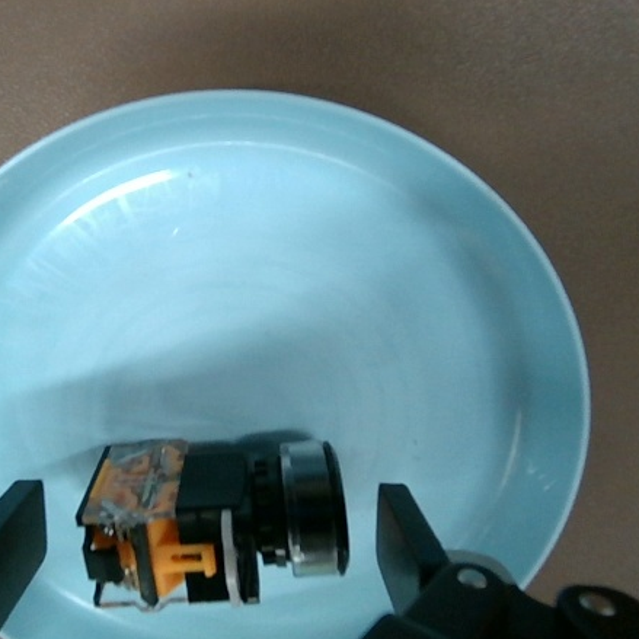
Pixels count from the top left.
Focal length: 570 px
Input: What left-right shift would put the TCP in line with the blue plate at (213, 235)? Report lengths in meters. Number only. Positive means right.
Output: 0.002
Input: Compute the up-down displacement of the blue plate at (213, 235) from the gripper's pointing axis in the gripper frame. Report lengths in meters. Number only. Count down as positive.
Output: -0.080
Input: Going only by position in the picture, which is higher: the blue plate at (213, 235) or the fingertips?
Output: the blue plate at (213, 235)
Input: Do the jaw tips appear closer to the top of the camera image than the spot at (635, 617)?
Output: yes
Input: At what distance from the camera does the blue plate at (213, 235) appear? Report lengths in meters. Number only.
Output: 0.145
